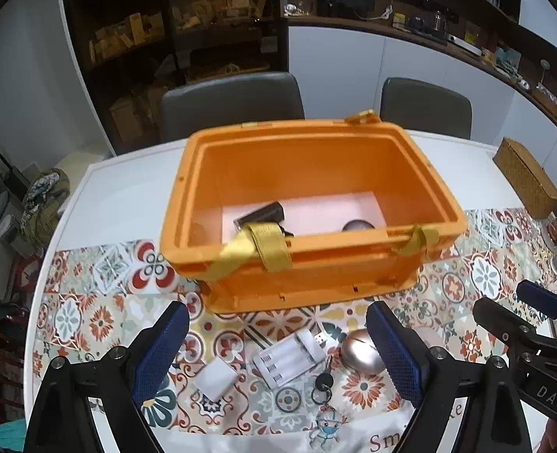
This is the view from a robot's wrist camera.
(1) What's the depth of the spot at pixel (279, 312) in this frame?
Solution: 29.1 centimetres
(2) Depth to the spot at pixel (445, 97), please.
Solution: 52.0 centimetres
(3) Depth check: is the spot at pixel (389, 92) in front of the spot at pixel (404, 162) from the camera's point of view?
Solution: No
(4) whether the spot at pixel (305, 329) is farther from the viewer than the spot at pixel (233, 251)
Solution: Yes
